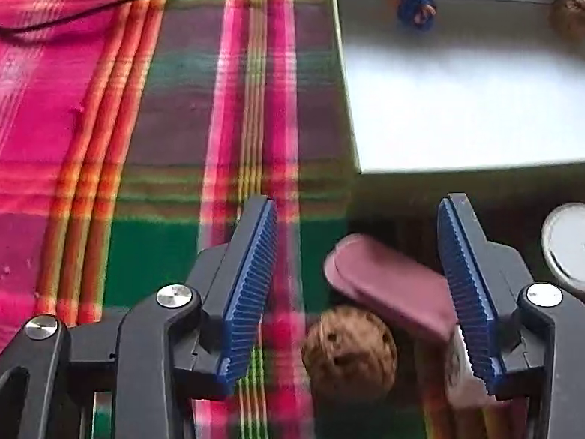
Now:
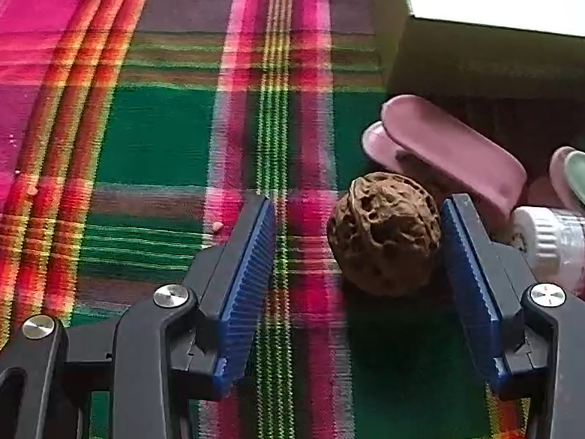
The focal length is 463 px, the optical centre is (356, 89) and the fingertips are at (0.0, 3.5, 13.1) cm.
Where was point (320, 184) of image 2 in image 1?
[290, 307]
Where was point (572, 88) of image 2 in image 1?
[526, 200]
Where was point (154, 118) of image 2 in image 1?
[147, 250]
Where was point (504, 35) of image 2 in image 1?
[449, 176]
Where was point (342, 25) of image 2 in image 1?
[309, 151]
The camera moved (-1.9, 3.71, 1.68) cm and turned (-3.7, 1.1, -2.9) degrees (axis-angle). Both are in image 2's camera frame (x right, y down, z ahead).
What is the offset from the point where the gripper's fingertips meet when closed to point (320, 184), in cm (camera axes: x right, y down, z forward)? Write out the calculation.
Same point in image 1: (290, 307)
Lens distortion: too large to triangulate
Estimated depth ≈ 13.7 cm
Right of the camera = (x − centre x) × depth / focal length = (320 − 356) × 13.7 / 463 = -1.1 cm
Down from the camera = (y − centre y) × depth / focal length = (184 − 89) × 13.7 / 463 = 2.8 cm
From the fingertips = (right, down, depth) − fingertips = (-1.1, 2.8, 13.7) − (0.0, 3.5, 13.1) = (-1.1, -0.7, 0.6) cm
Would the fingertips close on that exact spot? maybe
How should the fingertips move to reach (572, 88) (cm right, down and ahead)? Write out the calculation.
Same point in image 1: (526, 200)
Lens distortion: too large to triangulate
Estimated depth ≈ 16.1 cm
Right of the camera ≈ 8.1 cm
Down from the camera ≈ 0.0 cm
From the fingertips = (right, down, depth) − fingertips = (8.1, 0.0, 16.1) − (0.0, 3.5, 13.1) = (8.1, -3.5, 3.0) cm
Would the fingertips close on that exact spot? no
